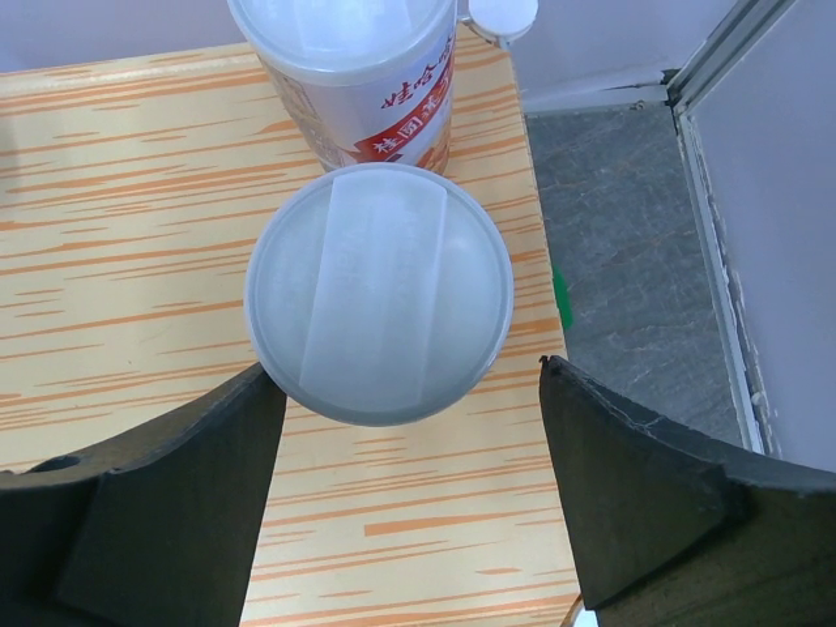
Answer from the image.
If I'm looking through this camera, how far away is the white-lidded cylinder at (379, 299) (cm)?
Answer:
12.0
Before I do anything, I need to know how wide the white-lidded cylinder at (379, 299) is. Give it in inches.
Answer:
2.6
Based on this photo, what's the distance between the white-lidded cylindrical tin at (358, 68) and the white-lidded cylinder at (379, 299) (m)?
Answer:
0.065
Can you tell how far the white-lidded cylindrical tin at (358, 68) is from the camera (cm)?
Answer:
13.6
